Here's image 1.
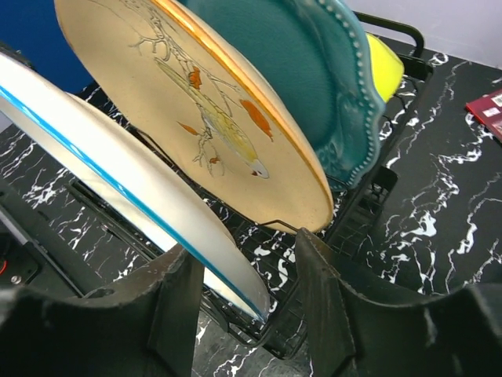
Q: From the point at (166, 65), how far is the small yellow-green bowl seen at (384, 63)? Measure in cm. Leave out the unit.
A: 16.1
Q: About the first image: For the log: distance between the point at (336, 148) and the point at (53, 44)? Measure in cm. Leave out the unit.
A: 68.7
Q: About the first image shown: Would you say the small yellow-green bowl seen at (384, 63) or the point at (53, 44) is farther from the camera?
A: point at (53, 44)
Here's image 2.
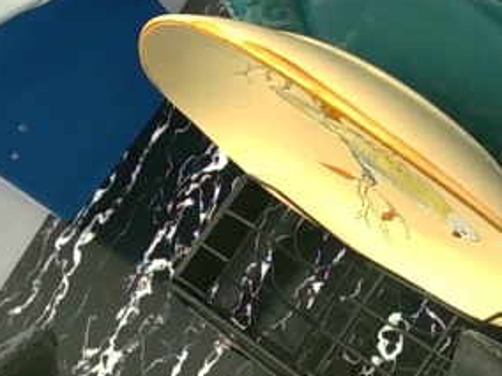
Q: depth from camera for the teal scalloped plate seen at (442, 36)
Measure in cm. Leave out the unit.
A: 25.1
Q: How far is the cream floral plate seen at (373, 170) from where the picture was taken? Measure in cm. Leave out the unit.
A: 29.3
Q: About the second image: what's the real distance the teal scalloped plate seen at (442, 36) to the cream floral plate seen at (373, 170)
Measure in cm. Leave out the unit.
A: 6.4
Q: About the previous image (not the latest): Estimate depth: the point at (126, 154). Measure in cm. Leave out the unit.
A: 9.4
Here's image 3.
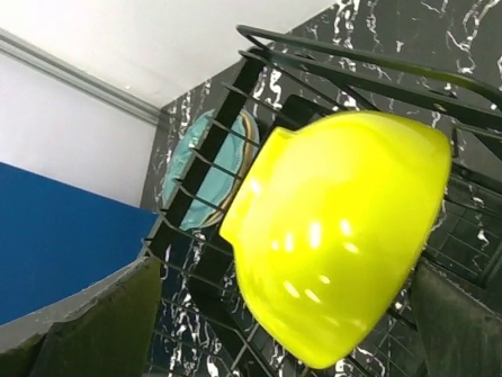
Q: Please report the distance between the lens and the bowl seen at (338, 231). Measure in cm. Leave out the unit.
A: 14.0
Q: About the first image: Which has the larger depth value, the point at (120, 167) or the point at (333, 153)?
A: point at (333, 153)
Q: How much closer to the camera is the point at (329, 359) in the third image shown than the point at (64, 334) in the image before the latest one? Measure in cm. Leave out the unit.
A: 63.1
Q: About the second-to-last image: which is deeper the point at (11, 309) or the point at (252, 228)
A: point at (11, 309)
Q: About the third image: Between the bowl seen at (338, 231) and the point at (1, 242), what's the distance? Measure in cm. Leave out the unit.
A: 65.7
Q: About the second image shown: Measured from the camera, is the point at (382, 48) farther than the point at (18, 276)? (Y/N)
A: N.
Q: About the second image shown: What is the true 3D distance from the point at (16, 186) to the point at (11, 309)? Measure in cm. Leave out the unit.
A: 16.2
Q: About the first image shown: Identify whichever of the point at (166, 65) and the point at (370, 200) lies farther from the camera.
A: point at (370, 200)
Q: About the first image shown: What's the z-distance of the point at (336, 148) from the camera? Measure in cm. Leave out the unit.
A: 20.2
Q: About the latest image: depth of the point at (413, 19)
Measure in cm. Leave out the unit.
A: 52.8
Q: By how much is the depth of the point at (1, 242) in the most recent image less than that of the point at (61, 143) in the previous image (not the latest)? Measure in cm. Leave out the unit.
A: 17.6
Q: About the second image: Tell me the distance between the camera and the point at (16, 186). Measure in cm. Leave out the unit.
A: 82.3
